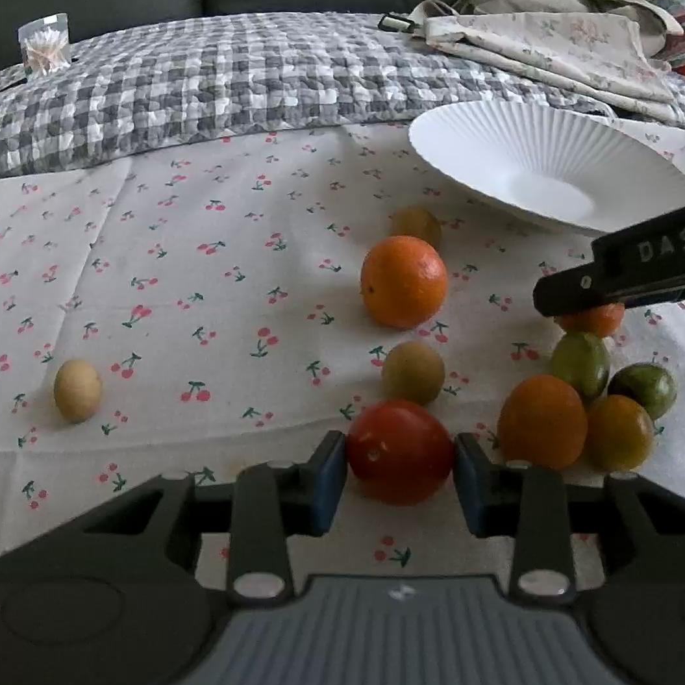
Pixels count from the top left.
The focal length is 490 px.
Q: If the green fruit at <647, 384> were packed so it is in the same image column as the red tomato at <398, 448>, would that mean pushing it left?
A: Yes
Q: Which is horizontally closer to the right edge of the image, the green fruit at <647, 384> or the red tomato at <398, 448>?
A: The green fruit
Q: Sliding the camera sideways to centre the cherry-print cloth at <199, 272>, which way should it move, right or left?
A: Left
